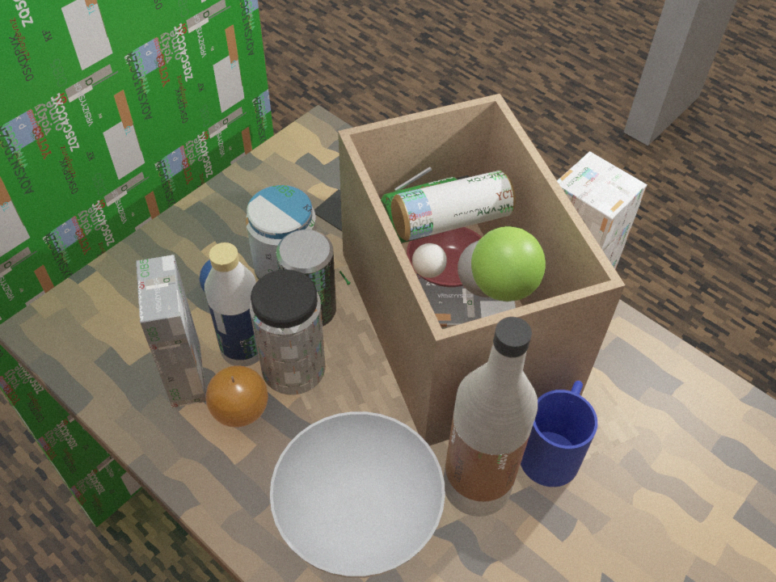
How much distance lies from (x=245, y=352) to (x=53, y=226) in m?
0.410

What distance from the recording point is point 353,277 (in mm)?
1112

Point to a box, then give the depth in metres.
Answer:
(170, 330), 0.879 metres

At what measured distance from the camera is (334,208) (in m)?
1.187

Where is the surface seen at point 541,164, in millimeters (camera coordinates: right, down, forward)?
(169, -139, 938)

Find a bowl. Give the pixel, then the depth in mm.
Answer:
(357, 494), 934 mm

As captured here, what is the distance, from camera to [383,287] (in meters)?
0.954

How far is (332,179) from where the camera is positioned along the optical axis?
122.4cm

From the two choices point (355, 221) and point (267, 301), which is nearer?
point (267, 301)

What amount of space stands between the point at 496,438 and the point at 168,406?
16.47 inches

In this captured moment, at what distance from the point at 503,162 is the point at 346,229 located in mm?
212

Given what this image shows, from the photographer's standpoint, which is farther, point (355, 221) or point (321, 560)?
point (355, 221)

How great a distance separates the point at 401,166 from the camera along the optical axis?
103.1cm

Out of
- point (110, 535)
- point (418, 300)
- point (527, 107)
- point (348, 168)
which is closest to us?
point (418, 300)

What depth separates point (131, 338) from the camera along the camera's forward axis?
1055 millimetres

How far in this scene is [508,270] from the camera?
85.4cm

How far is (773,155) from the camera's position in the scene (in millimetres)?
2493

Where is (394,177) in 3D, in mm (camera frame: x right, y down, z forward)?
(8, -139, 1043)

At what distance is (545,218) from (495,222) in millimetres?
157
